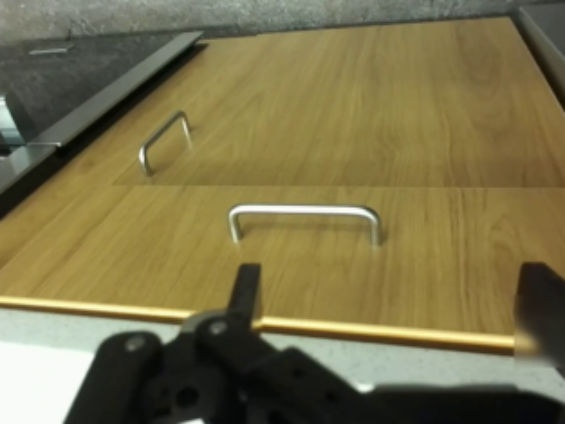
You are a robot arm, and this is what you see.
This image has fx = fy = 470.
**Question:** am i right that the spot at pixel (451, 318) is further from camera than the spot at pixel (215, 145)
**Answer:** Nope

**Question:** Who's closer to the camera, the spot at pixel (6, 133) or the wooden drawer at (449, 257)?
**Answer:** The wooden drawer at (449, 257)

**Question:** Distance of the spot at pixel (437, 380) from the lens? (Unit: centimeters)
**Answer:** About 22.7 cm

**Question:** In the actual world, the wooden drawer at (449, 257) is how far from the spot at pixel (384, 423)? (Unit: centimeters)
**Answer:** About 21.8 cm

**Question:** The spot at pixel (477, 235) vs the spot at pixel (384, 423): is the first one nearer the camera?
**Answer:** Nope

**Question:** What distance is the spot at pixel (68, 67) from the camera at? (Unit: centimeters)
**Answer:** About 74.7 cm

